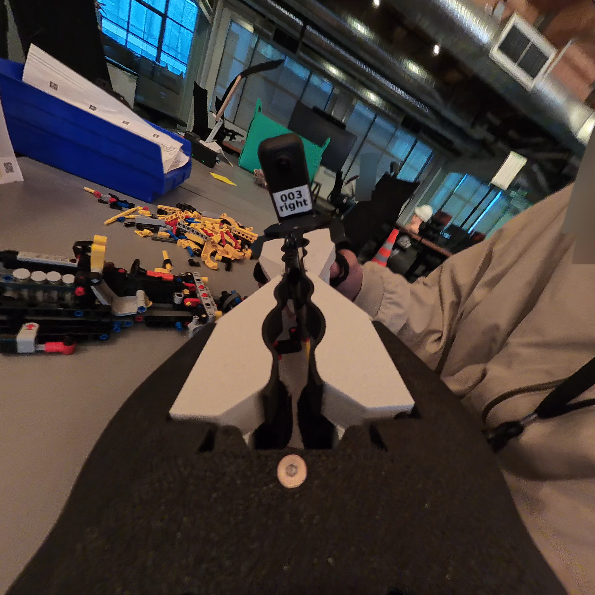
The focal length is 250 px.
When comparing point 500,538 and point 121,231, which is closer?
point 500,538

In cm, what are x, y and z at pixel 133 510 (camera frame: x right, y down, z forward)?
(-2.9, 3.8, 4.4)

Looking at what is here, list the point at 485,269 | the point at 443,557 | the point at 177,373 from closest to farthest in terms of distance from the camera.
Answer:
the point at 443,557, the point at 177,373, the point at 485,269

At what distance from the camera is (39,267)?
7.23 inches

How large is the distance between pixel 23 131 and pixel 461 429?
614 mm

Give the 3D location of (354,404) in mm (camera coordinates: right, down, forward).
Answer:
(15, 28, 66)

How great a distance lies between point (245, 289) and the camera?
0.358m

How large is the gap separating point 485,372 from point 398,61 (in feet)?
17.992

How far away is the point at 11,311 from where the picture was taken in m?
0.165

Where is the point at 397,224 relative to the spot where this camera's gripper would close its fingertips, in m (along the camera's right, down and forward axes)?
(1.268, -0.905, 3.005)

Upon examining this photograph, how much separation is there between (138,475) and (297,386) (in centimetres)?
20.9

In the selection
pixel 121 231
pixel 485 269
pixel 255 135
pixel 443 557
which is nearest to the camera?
pixel 443 557

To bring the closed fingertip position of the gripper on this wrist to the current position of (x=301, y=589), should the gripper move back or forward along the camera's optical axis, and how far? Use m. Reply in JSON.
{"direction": "back", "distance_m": 0.116}

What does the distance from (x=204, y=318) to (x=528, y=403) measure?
1.049 ft

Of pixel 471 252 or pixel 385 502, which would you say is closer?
pixel 385 502

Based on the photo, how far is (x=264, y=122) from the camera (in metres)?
1.229

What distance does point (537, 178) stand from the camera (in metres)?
4.639

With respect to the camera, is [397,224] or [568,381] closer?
[568,381]

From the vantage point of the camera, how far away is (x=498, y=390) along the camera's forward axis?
0.886 ft

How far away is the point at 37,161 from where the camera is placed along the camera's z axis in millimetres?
395

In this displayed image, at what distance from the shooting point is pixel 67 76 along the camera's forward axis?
0.455 m

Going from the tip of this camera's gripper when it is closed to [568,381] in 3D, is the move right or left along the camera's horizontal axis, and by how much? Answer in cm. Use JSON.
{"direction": "right", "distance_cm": 23.1}

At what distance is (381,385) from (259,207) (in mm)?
793

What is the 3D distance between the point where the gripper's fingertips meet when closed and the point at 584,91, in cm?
537.5

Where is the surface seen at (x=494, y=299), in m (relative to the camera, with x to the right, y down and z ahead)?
(0.258, 0.003, 0.327)

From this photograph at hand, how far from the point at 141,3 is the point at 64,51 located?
19.096ft

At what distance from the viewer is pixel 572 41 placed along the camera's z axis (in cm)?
267.7
